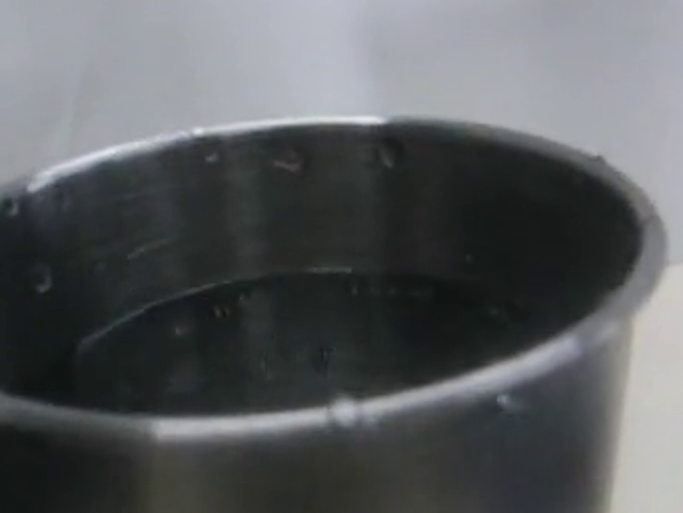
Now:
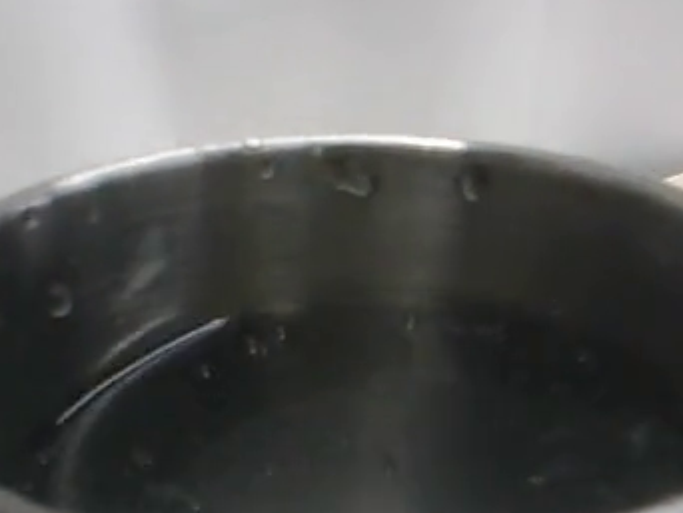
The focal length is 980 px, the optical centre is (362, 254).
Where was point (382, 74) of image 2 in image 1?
[574, 88]
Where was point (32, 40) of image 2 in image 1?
[261, 56]
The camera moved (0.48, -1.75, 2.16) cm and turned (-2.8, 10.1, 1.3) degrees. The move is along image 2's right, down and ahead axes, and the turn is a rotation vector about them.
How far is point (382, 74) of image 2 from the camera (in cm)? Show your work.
In image 1: (574, 88)
Lens distortion: small
Without the rotation = (574, 88) rotated by (2.8, -10.1, -1.3) degrees = (395, 40)
Disparity in y = 40 - 74 = -34 px
Pixels from centre = 40 - 254 = -214 px
Depth = (focal length * move down - pixels from centre * move ahead) / disparity = (980 * (-1.75) - (-214) * 2.16) / (-34) = (-1715 - (-462.24)) / (-34) = -1252.76 / (-34) = 36.8 cm
